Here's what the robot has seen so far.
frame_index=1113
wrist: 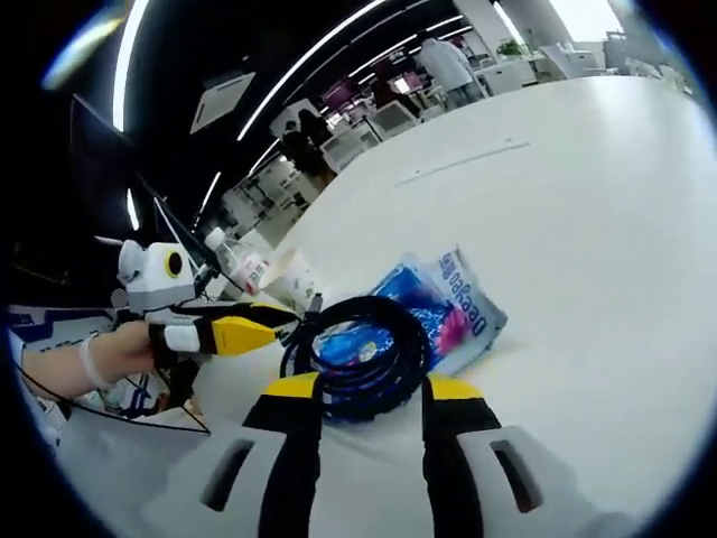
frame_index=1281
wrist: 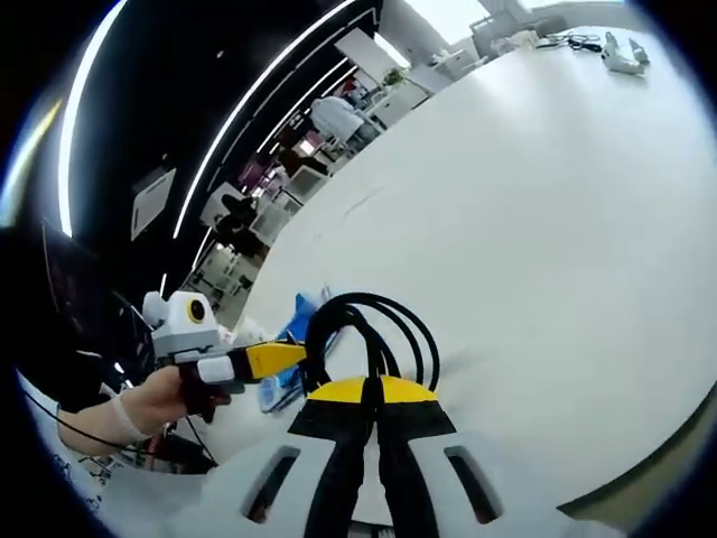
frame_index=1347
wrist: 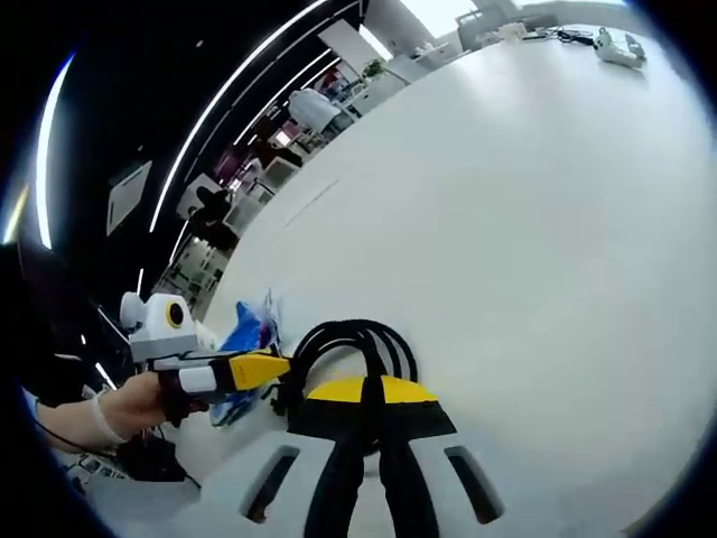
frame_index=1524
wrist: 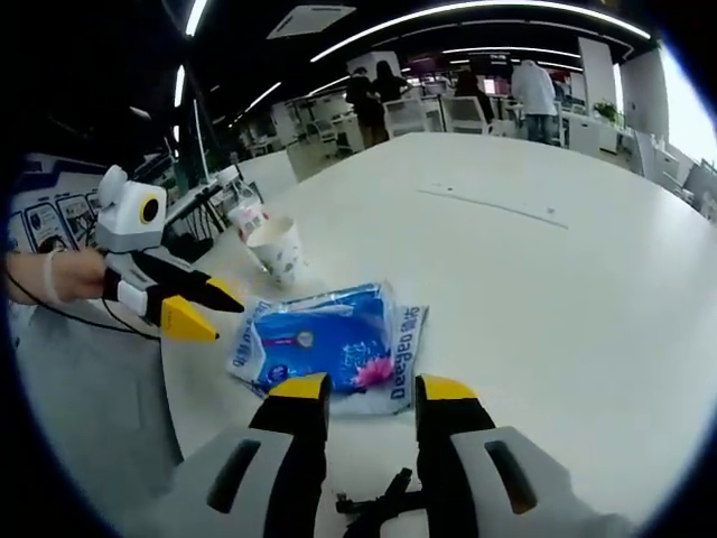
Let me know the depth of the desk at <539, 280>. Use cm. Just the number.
21.8
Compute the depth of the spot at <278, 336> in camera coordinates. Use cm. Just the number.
21.2
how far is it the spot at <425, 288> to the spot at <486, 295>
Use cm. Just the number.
6.9
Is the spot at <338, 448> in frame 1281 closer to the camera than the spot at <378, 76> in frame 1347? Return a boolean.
true
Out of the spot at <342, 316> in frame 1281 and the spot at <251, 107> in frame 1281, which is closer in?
spot at <342, 316> in frame 1281
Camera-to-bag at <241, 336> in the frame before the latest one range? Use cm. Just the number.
28.5
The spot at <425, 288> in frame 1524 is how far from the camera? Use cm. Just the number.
25.7
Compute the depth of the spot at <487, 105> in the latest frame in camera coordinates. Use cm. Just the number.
174.9
